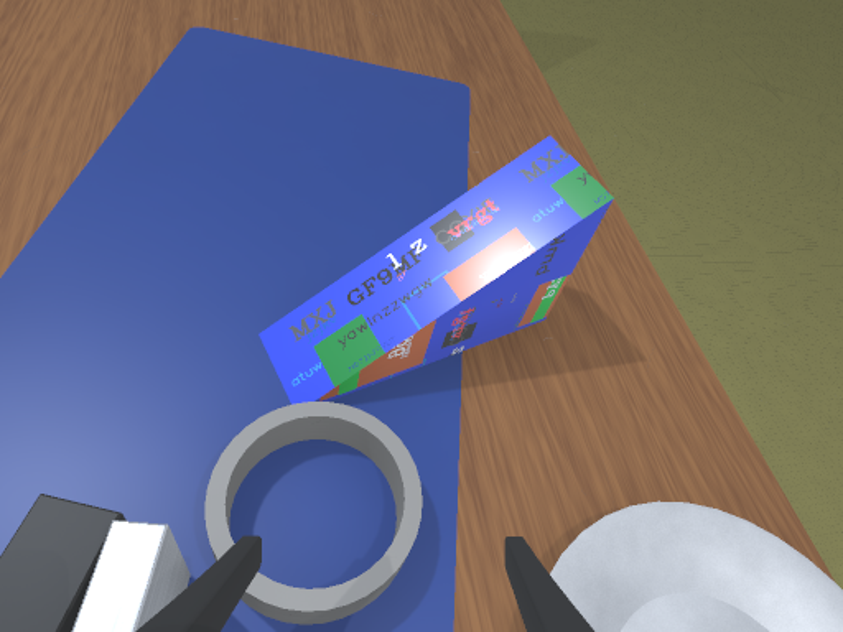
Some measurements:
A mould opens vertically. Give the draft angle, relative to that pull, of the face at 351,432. 1°
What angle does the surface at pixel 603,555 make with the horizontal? 16°
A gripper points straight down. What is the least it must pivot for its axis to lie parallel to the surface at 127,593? 90°
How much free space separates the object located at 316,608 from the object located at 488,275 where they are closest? 0.8 cm
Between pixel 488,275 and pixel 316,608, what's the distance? 17.0 cm
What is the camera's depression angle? 50°
